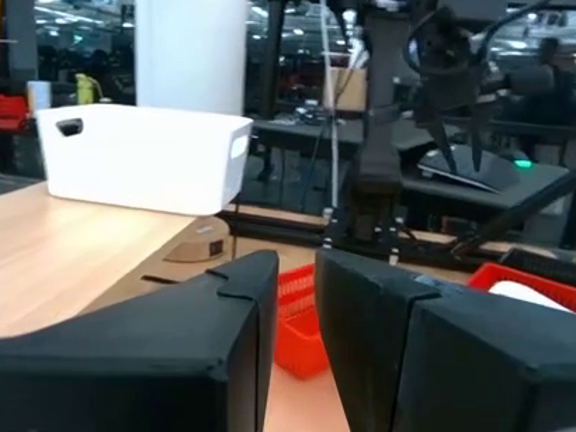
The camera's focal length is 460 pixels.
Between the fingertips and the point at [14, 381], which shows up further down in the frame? the point at [14, 381]
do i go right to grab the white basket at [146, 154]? no
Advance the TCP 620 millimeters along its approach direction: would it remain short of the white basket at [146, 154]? no
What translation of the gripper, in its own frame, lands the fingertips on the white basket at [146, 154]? left: 114 millimeters, down: 56 millimeters, forward: 320 millimeters
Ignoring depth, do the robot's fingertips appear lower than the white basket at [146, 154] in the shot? yes
